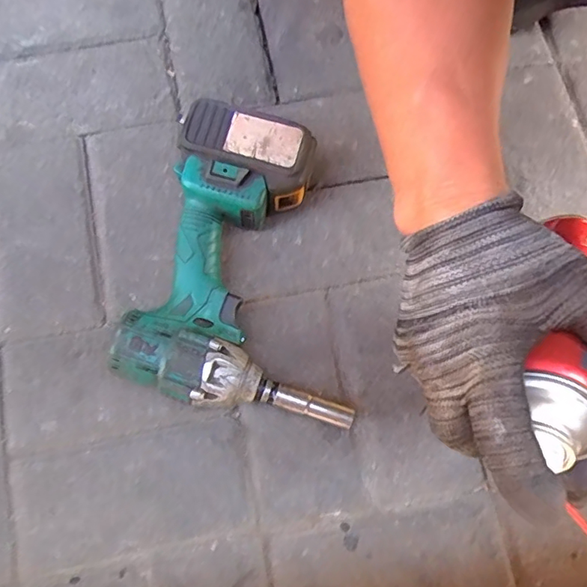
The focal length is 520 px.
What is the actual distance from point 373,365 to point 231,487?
16.1cm

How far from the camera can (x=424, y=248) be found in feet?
0.877

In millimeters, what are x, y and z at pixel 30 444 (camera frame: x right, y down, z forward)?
(-224, 129, 432)

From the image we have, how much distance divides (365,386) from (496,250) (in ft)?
0.790

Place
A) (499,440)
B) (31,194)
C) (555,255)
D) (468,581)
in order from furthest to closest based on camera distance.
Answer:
1. (31,194)
2. (468,581)
3. (555,255)
4. (499,440)

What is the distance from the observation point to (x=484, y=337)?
22.5 centimetres

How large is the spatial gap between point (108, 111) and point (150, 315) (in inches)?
9.21

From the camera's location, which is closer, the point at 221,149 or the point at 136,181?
the point at 221,149

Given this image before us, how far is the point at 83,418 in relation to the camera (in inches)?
17.40

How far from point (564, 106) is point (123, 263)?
1.541 ft

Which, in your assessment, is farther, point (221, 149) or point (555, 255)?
point (221, 149)

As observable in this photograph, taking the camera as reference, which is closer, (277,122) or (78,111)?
(277,122)

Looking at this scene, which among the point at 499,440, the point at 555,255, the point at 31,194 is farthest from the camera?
the point at 31,194

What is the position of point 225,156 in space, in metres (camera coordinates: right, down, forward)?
(-0.056, -0.113, 0.430)

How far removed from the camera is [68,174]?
49.7 cm

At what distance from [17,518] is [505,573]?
0.405 meters

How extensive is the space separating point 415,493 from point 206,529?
0.584ft

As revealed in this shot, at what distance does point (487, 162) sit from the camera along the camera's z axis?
0.264 meters

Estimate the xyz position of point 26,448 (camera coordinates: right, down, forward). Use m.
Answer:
(-0.227, 0.132, 0.431)

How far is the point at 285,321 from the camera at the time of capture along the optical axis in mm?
469

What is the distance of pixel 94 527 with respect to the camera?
0.417 meters

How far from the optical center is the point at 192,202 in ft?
1.459

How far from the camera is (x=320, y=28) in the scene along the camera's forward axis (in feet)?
1.799
